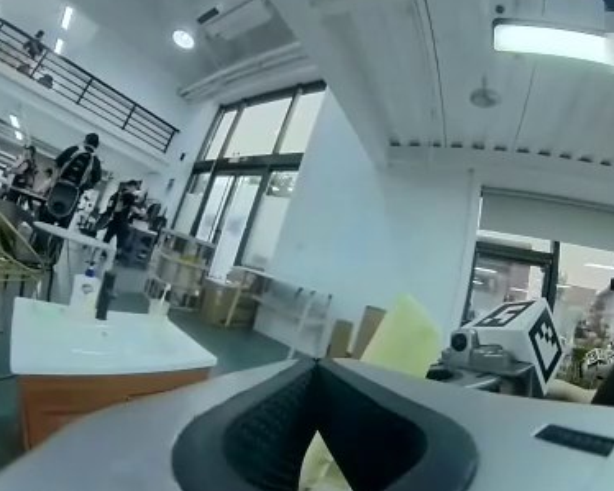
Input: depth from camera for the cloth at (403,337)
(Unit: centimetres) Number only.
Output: 15.9
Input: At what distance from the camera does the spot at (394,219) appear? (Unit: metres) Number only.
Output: 2.722
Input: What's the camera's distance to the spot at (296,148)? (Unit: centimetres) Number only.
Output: 412.6
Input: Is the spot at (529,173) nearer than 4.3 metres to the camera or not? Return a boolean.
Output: true
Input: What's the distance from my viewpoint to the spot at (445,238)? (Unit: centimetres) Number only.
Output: 239.3
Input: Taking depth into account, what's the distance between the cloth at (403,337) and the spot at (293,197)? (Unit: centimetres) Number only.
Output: 349.5
